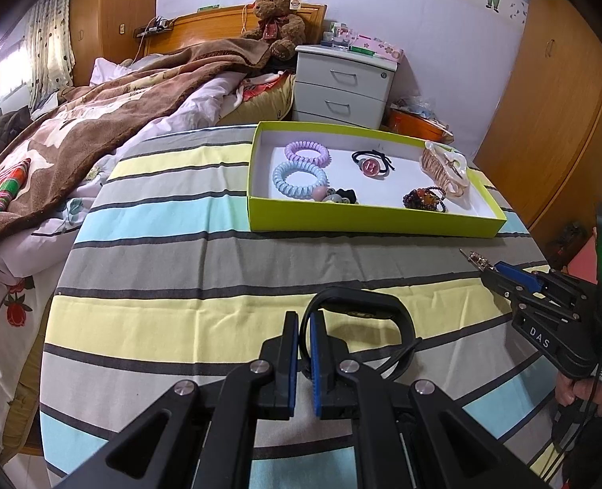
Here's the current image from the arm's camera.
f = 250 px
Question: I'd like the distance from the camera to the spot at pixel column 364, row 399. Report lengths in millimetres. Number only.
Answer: 60

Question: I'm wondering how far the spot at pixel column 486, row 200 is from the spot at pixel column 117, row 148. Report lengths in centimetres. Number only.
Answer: 64.1

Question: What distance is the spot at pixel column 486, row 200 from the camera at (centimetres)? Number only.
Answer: 23.5

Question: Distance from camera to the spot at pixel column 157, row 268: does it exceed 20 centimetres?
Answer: Nope

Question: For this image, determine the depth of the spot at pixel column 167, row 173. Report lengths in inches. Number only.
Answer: 9.2

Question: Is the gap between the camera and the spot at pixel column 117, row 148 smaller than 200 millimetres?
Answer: Nope

